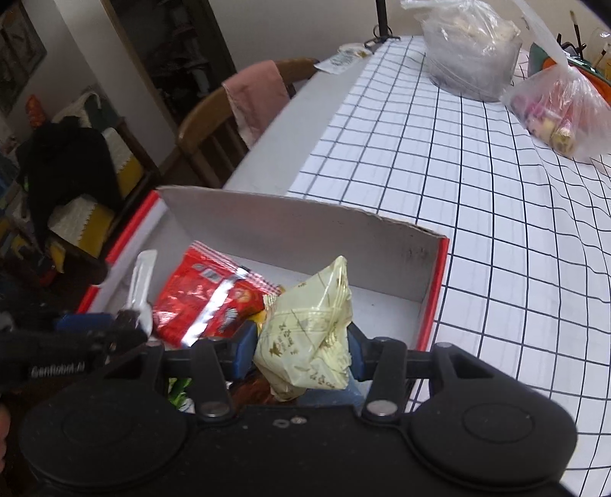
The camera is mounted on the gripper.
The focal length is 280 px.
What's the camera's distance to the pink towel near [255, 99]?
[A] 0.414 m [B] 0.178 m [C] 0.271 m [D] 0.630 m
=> D
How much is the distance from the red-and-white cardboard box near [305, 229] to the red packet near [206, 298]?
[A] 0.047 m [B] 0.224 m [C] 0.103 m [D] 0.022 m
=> C
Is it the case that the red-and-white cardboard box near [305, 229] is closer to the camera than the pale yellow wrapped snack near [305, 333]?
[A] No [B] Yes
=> A
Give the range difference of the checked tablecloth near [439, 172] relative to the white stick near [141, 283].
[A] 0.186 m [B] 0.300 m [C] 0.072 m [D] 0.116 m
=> D
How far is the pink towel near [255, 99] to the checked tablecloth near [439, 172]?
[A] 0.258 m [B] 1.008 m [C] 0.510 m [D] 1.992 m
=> C
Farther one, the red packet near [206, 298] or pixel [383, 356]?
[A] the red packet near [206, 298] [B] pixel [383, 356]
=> A
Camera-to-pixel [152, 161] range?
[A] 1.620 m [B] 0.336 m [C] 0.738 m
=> A
